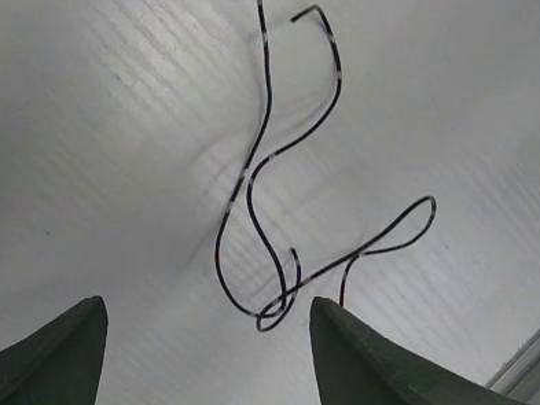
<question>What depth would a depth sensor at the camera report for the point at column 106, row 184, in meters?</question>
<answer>Close to 0.17 m.</answer>
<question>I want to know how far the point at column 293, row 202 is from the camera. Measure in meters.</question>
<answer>0.19 m from the camera.</answer>
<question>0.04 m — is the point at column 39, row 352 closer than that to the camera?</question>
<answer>no</answer>
